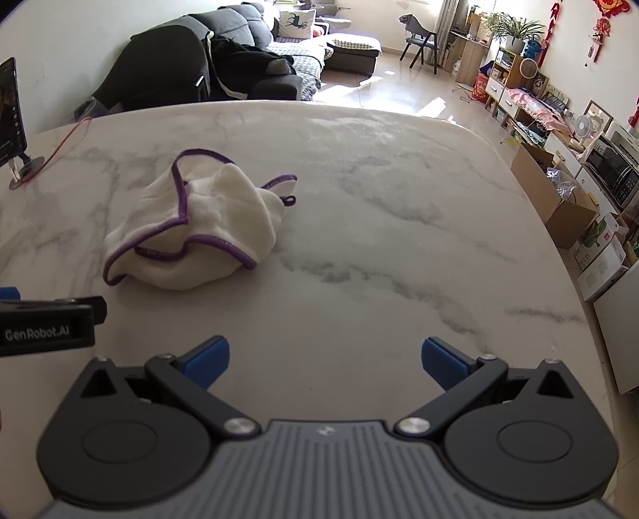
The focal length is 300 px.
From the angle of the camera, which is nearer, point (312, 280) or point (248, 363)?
point (248, 363)

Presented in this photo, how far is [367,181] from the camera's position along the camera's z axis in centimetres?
29.2

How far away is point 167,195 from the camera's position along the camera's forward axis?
193 millimetres

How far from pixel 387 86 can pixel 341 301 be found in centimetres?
312.2

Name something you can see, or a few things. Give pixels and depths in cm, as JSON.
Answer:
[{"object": "towel", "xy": [199, 227], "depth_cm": 17.8}]

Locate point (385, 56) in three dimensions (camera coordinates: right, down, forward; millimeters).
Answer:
(808, -3039, 3476)

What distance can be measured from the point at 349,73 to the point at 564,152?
2254mm

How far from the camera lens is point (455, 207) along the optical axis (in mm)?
285

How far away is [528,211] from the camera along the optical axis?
0.983ft

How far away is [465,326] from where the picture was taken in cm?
20.1

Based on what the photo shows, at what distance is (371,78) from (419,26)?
1.449 metres

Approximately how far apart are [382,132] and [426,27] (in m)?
4.592

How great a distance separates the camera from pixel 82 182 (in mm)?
263

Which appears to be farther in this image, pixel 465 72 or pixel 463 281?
pixel 465 72

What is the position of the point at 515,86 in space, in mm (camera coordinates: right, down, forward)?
(1893, -1836, 2161)

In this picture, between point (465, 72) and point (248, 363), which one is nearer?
point (248, 363)

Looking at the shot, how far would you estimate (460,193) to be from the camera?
0.300 m

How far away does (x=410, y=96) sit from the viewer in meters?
2.512
